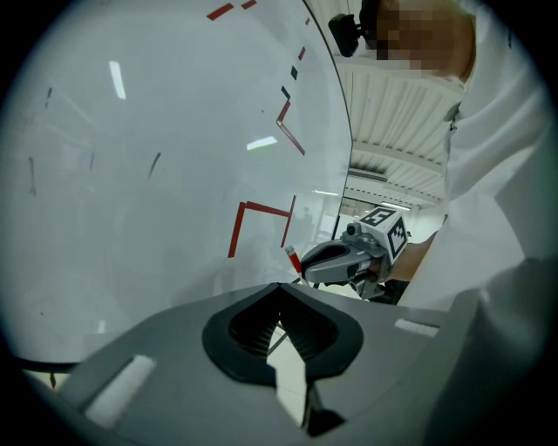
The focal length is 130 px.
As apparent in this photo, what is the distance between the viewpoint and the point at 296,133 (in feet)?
0.765

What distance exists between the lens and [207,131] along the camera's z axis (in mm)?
108

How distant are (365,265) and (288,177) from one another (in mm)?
206

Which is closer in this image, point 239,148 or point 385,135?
point 239,148

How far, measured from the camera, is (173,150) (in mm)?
89

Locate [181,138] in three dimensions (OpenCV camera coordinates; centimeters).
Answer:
(-9.0, -7.6, 9.1)

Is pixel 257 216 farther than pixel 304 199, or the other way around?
pixel 304 199

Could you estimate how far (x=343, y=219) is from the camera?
4.713 meters

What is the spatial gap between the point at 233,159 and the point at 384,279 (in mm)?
295

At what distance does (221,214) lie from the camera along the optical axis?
0.151m

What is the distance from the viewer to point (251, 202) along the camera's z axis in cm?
18.8

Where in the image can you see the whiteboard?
(158, 158)

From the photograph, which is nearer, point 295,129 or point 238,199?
point 238,199

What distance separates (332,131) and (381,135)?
2350 mm

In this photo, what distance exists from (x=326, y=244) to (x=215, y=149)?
23.5 centimetres

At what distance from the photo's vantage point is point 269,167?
20.0 cm

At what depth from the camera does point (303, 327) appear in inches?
2.66

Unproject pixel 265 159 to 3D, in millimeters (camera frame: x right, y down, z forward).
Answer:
(-22, -94, 188)
